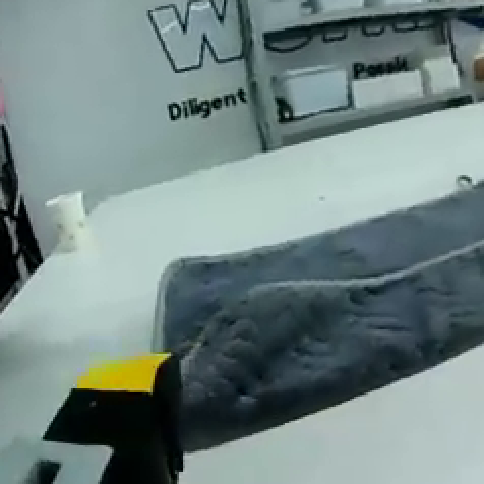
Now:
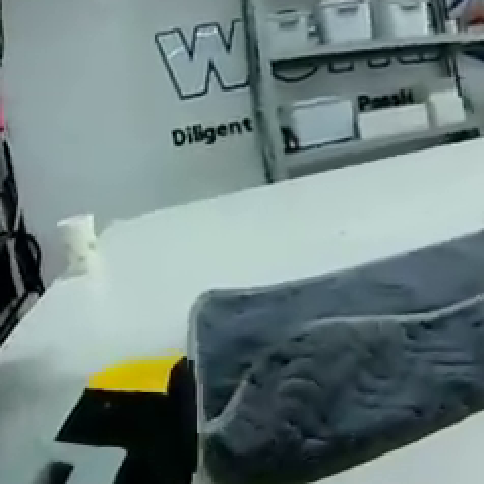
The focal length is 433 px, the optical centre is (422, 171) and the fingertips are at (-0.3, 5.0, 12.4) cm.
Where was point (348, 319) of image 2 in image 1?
[294, 283]
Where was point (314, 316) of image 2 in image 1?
[266, 280]
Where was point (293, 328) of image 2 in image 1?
[244, 292]
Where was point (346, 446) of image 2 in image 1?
[275, 404]
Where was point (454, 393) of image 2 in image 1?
[385, 357]
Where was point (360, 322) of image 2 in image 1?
[305, 286]
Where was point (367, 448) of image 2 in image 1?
[296, 406]
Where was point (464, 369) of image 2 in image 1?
[399, 334]
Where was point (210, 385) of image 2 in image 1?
[171, 349]
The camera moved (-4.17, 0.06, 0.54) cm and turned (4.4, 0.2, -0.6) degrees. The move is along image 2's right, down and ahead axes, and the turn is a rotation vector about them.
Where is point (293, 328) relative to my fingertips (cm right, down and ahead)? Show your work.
In image 1: (244, 292)
Lens distortion: too large to triangulate
Depth by eye: about 30.2 cm
Right of the camera: about -9.8 cm
Down from the camera: about 11.9 cm
Offset = (right, down, depth) - fingertips = (-9.8, 11.9, 30.2) - (-0.3, 5.0, 12.4) = (-9.5, 6.9, 17.8) cm
Between the fingers? no
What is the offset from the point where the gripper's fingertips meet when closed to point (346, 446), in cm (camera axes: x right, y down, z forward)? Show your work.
In image 1: (275, 404)
Lens distortion: too large to triangulate
Depth by eye: about 18.1 cm
Right of the camera: about -3.8 cm
Down from the camera: about 13.7 cm
Offset = (right, down, depth) - fingertips = (-3.8, 13.7, 18.1) - (-0.3, 5.0, 12.4) = (-3.5, 8.7, 5.7) cm
Between the fingers? no
